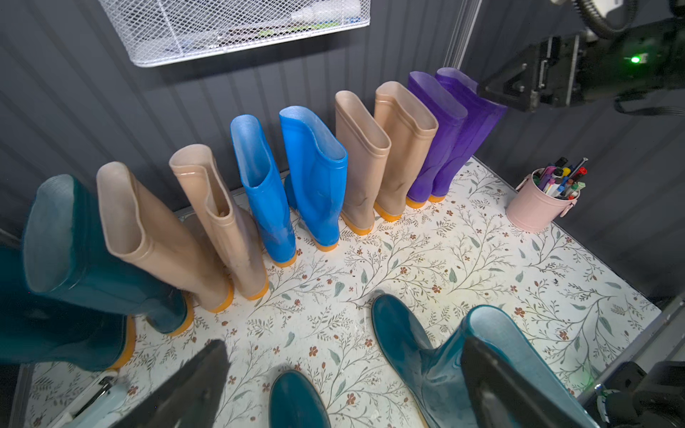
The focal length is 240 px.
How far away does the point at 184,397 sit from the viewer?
0.231 ft

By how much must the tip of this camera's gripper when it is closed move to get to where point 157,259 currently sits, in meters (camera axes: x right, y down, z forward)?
(-0.225, 0.002, 0.195)

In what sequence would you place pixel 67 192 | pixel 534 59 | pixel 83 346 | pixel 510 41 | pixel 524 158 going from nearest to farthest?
1. pixel 534 59
2. pixel 67 192
3. pixel 83 346
4. pixel 510 41
5. pixel 524 158

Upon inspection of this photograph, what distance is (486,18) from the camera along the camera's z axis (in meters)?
0.635

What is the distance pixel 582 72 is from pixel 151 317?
653 mm

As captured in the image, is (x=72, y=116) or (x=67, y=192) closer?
(x=67, y=192)

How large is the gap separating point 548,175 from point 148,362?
856 mm

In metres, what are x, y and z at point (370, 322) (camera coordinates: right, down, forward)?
(0.056, 0.201, 0.472)

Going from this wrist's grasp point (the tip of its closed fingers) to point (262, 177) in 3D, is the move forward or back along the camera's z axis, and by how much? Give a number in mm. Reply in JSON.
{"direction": "forward", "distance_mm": 257}

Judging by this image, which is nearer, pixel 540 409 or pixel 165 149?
pixel 540 409

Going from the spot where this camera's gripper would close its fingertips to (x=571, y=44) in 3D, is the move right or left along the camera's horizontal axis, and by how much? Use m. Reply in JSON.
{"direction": "right", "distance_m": 0.222}

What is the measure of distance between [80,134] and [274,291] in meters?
0.461

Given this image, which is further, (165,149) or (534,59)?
(165,149)

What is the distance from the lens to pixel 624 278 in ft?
1.865

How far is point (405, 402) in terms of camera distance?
40.0cm

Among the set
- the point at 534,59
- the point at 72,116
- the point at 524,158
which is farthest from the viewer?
the point at 524,158

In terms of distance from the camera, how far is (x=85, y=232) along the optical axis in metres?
0.282

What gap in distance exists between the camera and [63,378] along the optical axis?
41.7cm

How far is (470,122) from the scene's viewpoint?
469 mm

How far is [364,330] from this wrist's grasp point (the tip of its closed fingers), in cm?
40.5

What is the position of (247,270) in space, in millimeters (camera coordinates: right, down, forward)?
(-160, 91, 407)

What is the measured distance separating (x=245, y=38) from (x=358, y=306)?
0.487 m

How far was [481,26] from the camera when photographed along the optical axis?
25.75 inches

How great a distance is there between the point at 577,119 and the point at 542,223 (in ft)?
0.758

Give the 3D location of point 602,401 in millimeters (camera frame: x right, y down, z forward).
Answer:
(424, 287, 390)

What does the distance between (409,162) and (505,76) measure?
0.189 meters

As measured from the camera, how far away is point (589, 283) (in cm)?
51.7
